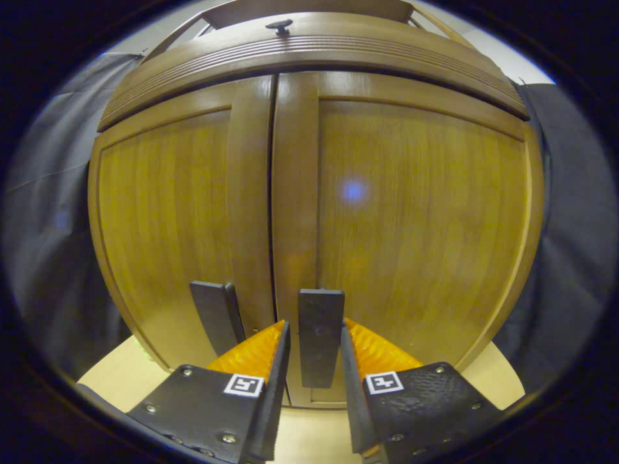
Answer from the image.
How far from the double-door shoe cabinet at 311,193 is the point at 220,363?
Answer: 122 millimeters.
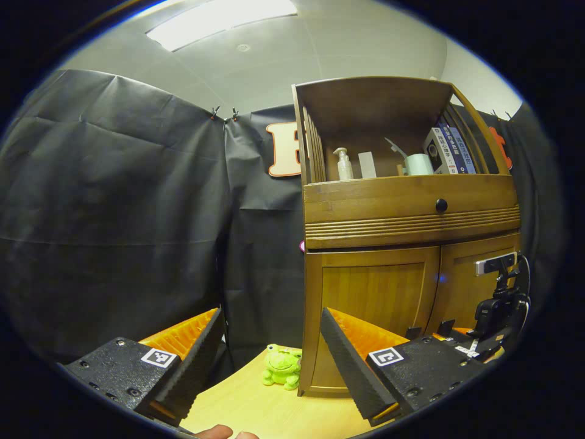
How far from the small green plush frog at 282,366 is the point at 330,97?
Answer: 983 millimeters.
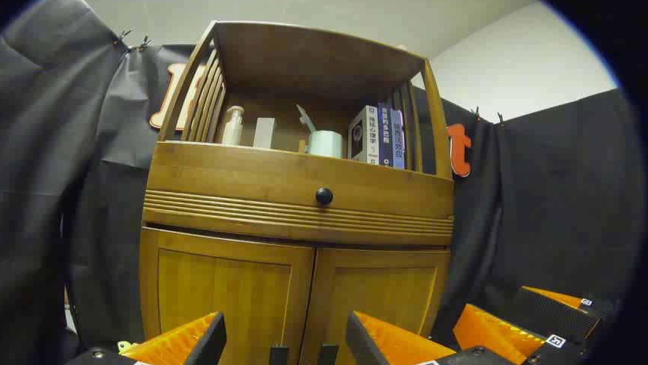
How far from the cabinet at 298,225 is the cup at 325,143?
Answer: 256 millimeters.
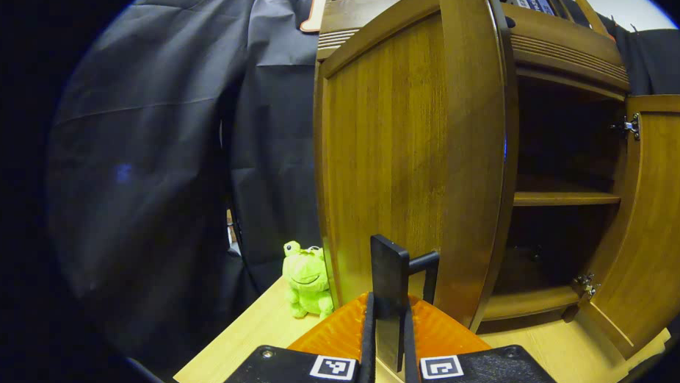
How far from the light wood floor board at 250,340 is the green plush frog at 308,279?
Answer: 228 millimeters.
